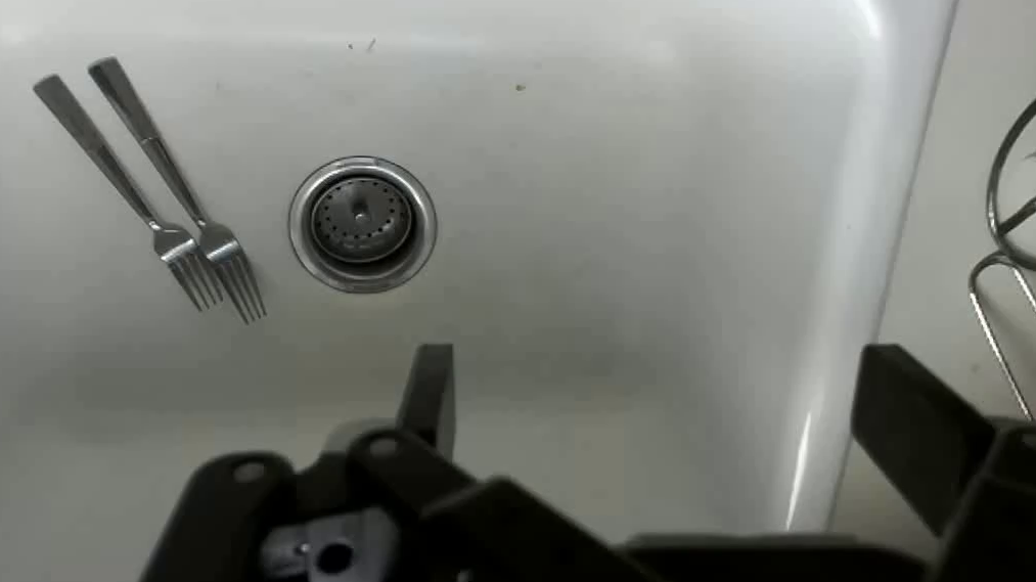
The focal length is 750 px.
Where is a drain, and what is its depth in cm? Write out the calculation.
Position in the image: (360, 223)
Edges: (288, 224), (435, 224)
Span in the image = 435 - 288 = 147 px
Actual span ≈ 11.3 cm
Distance from the camera = focal length × actual span / span in the image = 750 × 11.3 / 147 = 57.7 cm
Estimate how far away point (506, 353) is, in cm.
65.2
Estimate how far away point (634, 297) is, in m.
0.650
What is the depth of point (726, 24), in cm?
55.0
